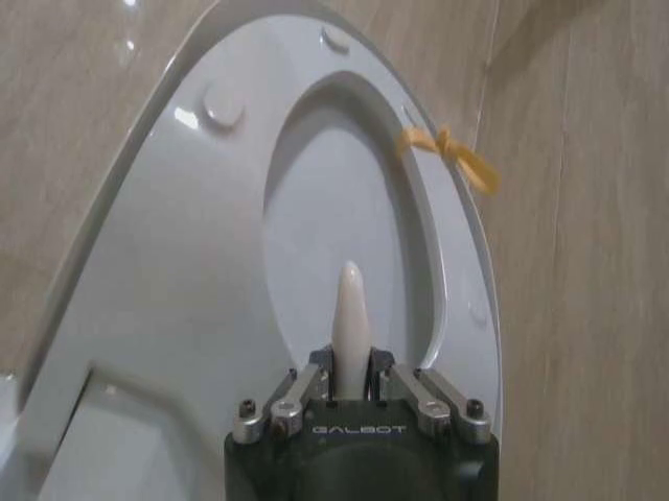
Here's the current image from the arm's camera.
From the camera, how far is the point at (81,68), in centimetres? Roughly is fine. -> Estimated at 53 cm.
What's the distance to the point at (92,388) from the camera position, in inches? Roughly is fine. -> About 8 in from the camera.
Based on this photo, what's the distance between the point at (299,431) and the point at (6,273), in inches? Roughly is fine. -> That's roughly 21 in.
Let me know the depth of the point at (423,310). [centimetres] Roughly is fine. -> 37 cm, roughly.
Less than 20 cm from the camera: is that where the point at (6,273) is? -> no
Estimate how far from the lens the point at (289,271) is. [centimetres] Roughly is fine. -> About 34 cm from the camera.
